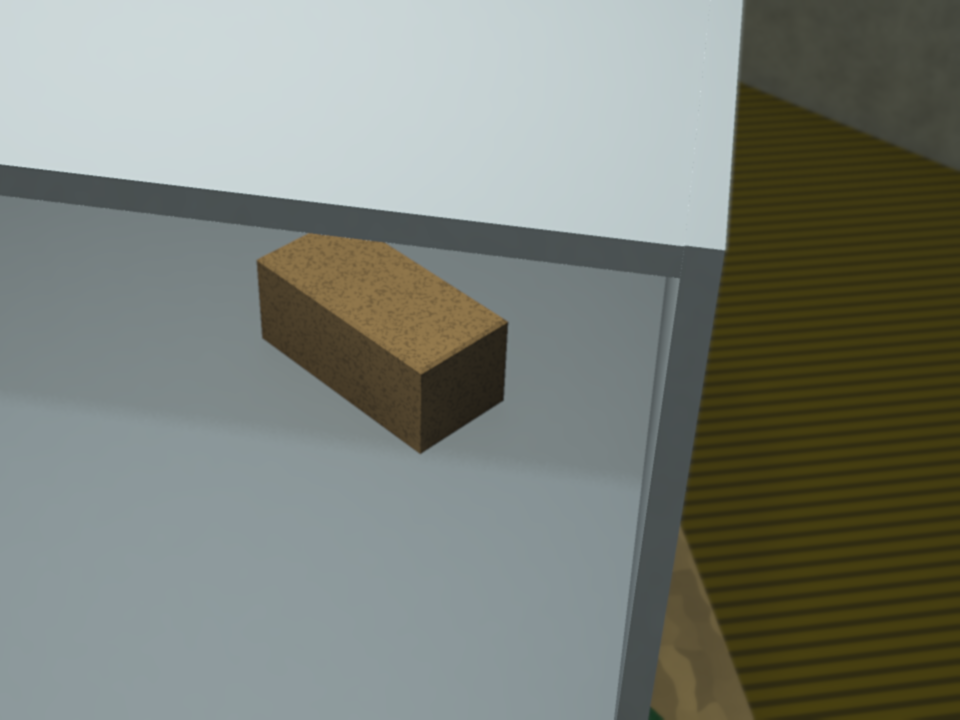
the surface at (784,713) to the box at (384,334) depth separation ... 173.5 cm.
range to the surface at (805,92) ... 331.6 cm.
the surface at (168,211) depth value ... 22.6 cm.
